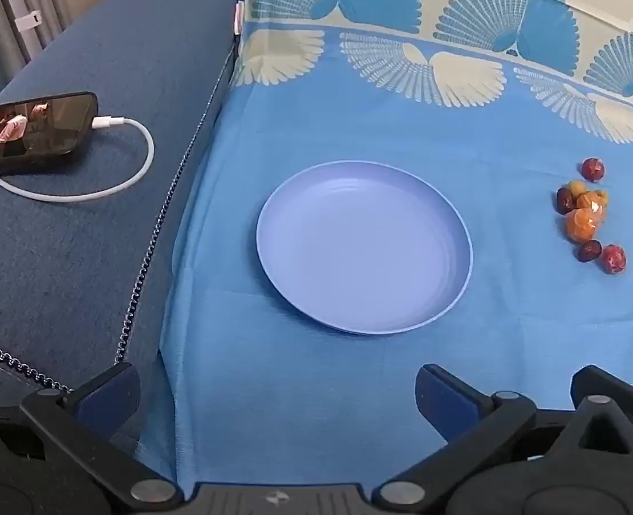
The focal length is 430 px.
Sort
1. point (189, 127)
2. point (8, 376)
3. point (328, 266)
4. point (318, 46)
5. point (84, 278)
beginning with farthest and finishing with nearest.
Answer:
point (318, 46)
point (189, 127)
point (328, 266)
point (84, 278)
point (8, 376)

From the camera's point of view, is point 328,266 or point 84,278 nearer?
point 84,278

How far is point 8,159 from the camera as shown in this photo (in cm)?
22.4

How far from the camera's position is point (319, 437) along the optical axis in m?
0.300

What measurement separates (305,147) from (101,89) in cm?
25.1

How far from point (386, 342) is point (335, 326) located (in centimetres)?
4.8

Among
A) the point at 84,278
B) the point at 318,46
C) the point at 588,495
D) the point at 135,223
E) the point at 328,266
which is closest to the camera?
the point at 588,495

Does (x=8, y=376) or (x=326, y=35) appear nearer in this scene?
(x=8, y=376)

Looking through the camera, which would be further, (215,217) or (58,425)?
(215,217)

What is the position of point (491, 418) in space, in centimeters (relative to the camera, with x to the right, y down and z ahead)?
(4.1, 3.6, 8.6)

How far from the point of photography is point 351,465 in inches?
11.37

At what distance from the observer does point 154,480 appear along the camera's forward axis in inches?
2.35

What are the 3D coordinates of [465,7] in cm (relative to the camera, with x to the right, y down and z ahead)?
(24.9, -40.2, 57.1)

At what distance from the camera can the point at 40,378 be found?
0.201 m

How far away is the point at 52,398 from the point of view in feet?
0.272

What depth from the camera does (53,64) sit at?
1.047ft

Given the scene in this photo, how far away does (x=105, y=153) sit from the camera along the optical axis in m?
0.275

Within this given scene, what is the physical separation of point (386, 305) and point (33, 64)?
415 mm

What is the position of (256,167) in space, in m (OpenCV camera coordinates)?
(-0.066, -0.100, 0.461)

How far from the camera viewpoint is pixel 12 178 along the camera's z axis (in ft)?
0.755

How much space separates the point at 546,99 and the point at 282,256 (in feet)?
1.749

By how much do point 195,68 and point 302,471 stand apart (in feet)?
1.376

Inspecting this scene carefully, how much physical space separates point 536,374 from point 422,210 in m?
0.199
